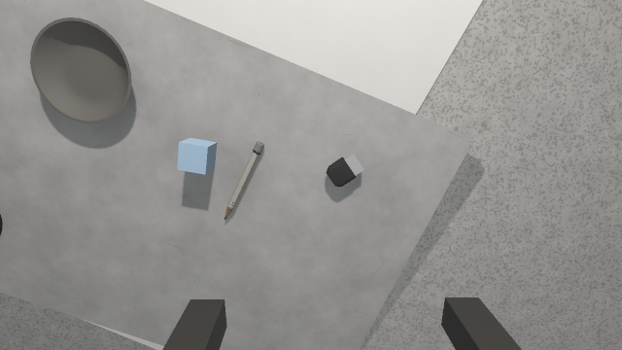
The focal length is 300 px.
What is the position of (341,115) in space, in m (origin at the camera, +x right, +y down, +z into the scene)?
(0.035, -0.068, 0.345)

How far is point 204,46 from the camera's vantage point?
0.329 metres

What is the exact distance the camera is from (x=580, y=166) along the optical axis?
1.231 metres

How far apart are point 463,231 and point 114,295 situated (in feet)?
4.252

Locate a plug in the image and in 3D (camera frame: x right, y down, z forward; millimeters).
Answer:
(344,170), at (38, -5, 346)

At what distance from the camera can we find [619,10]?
107.9 cm

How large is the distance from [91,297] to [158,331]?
10.1 cm

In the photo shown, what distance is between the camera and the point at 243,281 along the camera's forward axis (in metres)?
0.406

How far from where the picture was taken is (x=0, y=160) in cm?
36.8

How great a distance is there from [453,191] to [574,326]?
0.929m

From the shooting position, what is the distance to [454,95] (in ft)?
3.832

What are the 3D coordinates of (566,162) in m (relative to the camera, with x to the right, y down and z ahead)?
(1.030, -0.049, 1.228)

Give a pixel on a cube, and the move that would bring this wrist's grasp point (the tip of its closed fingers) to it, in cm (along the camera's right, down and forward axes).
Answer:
[196, 156], offset (-13.2, -7.0, 21.8)

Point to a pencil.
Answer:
[244, 177]

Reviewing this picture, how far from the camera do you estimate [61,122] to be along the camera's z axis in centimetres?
35.4

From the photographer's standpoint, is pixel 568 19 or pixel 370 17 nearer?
pixel 370 17

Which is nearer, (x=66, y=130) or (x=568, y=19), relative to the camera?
(x=66, y=130)

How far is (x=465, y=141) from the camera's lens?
35.0 centimetres

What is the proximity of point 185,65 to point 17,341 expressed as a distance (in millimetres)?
2030

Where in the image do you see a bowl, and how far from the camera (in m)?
(81, 70), 0.335 m

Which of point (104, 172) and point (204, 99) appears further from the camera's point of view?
point (104, 172)
